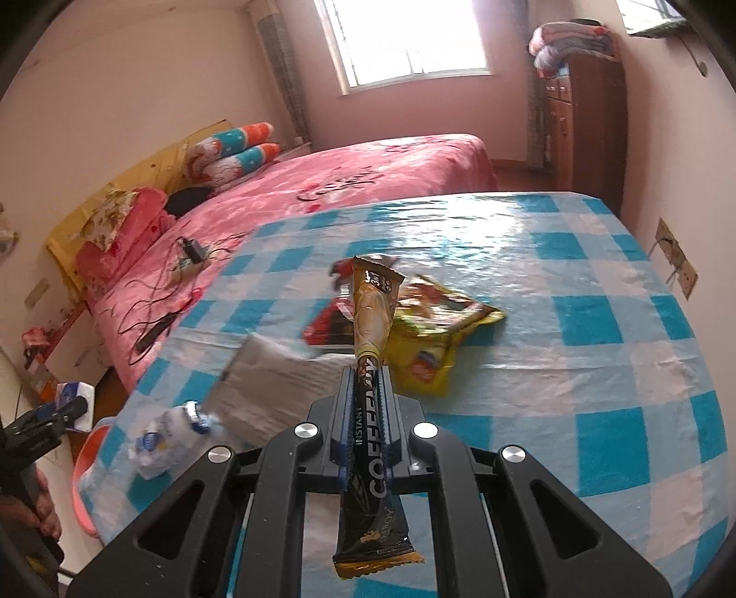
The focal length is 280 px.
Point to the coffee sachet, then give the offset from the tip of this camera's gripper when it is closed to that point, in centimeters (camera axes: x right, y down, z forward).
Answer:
(370,368), offset (-0.1, -1.0, -1.3)

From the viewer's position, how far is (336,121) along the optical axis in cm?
244.6

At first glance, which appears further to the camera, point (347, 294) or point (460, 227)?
point (460, 227)

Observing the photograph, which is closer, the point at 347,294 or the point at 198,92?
the point at 347,294

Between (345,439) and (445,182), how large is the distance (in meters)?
0.911

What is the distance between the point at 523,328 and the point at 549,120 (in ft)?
7.158

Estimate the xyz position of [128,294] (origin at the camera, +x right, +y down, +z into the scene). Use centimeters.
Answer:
(-98.5, -3.9, 83.2)

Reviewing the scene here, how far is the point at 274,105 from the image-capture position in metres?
2.403

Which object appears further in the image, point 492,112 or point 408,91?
point 408,91

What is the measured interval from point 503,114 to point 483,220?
227.7cm

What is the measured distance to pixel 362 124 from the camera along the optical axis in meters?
2.374

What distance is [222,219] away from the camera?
106.9 cm

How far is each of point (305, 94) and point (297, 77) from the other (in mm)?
233

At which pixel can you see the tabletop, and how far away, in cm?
(598, 368), 15.1 cm

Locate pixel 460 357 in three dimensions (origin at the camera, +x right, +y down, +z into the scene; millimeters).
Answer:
(64, 39, 196)

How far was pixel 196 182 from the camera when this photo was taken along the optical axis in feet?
5.753

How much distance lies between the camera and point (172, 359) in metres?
0.280

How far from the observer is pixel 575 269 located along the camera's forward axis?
0.226 meters

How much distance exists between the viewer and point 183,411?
7.30 inches
